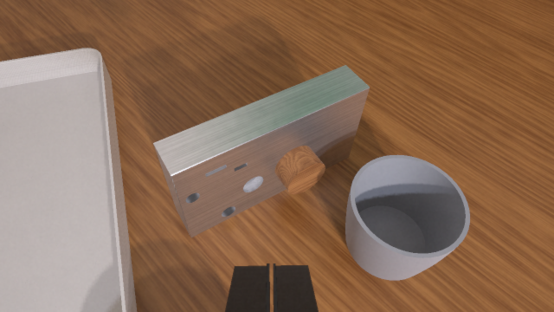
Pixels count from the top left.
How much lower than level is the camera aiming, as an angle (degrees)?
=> 53°
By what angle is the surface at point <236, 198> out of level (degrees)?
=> 90°
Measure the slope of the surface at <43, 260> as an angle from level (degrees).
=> 0°
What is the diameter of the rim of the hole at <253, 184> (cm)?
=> 2 centimeters
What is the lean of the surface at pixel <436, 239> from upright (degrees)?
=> 9°
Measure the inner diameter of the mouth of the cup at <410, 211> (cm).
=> 9 centimeters
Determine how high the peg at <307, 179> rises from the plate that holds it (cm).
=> 2 centimeters
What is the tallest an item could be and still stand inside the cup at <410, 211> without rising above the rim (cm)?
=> 7 centimeters
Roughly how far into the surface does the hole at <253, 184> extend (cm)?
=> 1 centimeter
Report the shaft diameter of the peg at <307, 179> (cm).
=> 4 centimeters
